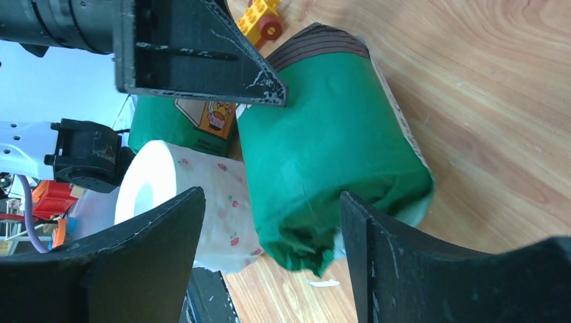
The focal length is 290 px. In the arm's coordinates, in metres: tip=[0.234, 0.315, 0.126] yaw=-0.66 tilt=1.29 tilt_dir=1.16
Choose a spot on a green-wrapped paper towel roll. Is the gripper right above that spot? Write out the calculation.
Green-wrapped paper towel roll: pixel (328, 146)
Spot straight below the gripper: (281, 197)
Offset right in the picture: about 0.026 m
Offset up in the picture: about 0.024 m
Picture right, in the arm's axes = (cos(yaw), sin(yaw)) = (cos(-0.66), sin(-0.66)) = (0.790, -0.613)
Picture up, in the arm's axes = (-sin(yaw), cos(yaw)) = (0.613, 0.790)
Move = offset right * picture right + offset up * picture up = 0.026 * (0.790, -0.613) + 0.024 * (0.613, 0.790) = (0.035, 0.003) m
Target = tip + move = (0.234, 0.315) + (0.035, 0.003) = (0.269, 0.318) m
Length of the move = sqrt(0.035^2 + 0.003^2) = 0.035 m
Lined up (within 0.02 m)? 0.035 >= 0.02, so no
